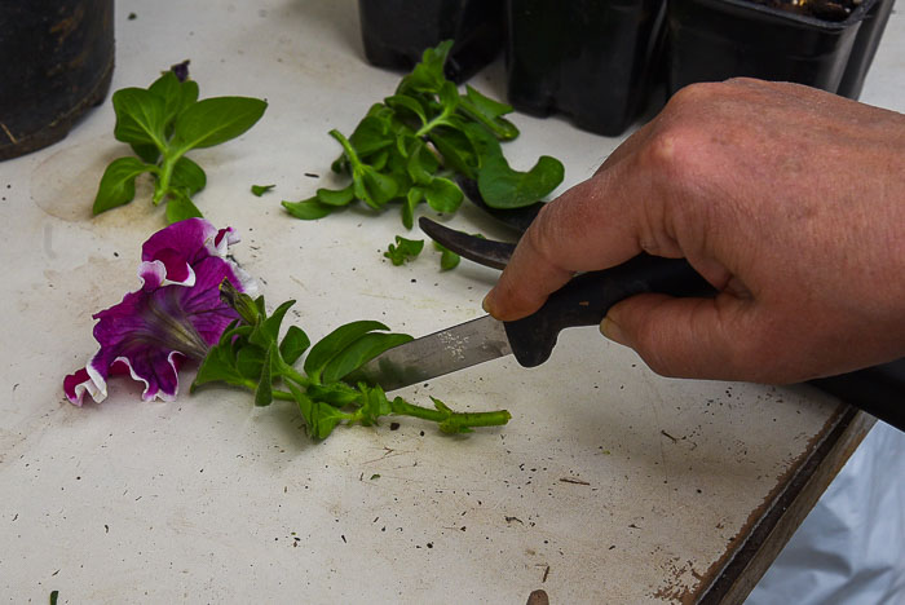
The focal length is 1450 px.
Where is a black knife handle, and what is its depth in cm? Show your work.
Pixel: (599, 301)
Endpoints: (511, 340), (687, 263)
Span in pixels = √((687 − 511)² + (340 − 263)²) = 192 px
True span ≈ 6.7 cm
Distance = focal length × true span ÷ span in pixels = 1450 × 6.7 ÷ 192 = 50.6 cm
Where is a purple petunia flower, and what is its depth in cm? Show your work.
Pixel: (164, 313)
Endpoints: (79, 405), (230, 228)
Span in pixels = √((230 − 79)² + (405 − 228)²) = 233 px
True span ≈ 9.4 cm
Distance = focal length × true span ÷ span in pixels = 1450 × 9.4 ÷ 233 = 58.5 cm
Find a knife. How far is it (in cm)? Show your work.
Pixel: (532, 327)
Endpoints: (351, 382), (692, 268)
Span in pixels = √((692 − 351)² + (382 − 268)²) = 360 px
True span ≈ 13.0 cm
Distance = focal length × true span ÷ span in pixels = 1450 × 13.0 ÷ 360 = 52.4 cm
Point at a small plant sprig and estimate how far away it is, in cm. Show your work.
Pixel: (321, 371)
Endpoints: (220, 340), (504, 423)
Span in pixels = √((504 − 220)² + (423 − 340)²) = 296 px
True span ≈ 11.6 cm
Distance = focal length × true span ÷ span in pixels = 1450 × 11.6 ÷ 296 = 56.8 cm
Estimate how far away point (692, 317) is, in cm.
47.7
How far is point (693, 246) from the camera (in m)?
0.466
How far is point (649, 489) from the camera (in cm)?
54.8
